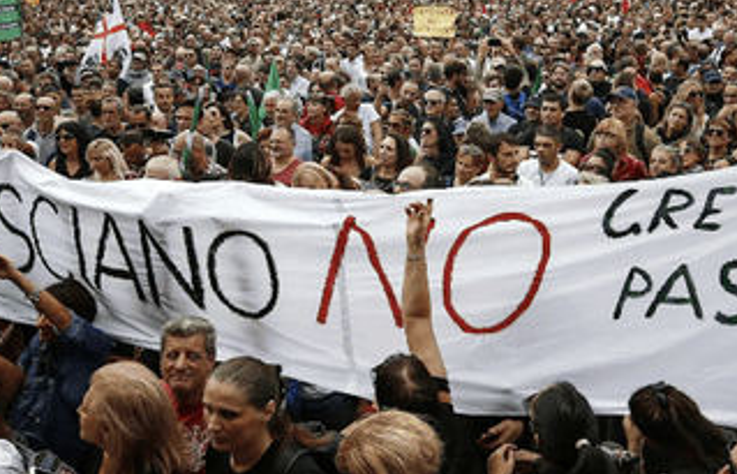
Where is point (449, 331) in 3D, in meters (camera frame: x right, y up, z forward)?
(0.37, -0.42, 3.48)

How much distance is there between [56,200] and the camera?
427 cm

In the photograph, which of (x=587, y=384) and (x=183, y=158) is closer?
(x=587, y=384)

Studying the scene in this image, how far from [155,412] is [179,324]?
63 centimetres

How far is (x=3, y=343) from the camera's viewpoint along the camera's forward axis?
4383mm

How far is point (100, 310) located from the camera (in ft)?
13.9

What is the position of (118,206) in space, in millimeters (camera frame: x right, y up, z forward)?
(-1313, 170, 4054)

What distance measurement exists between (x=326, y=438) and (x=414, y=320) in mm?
702

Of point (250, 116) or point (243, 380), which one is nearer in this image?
point (243, 380)

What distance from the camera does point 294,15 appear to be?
83.4 ft

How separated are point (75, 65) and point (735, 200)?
1505cm

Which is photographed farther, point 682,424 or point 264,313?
point 264,313

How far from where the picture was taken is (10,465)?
223 centimetres

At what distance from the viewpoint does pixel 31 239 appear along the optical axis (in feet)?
14.5

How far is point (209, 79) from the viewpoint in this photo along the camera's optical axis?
46.1 ft

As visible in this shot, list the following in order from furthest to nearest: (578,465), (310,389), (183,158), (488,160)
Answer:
(183,158)
(488,160)
(310,389)
(578,465)

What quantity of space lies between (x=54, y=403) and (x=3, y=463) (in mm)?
1419

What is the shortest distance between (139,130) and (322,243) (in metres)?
4.74

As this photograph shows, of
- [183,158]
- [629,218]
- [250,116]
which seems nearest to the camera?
[629,218]

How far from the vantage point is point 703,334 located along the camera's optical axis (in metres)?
3.16

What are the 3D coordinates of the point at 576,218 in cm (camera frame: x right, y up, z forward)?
(92, 9, 334)

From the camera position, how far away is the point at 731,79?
8.30m

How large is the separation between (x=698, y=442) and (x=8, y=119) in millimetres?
7269
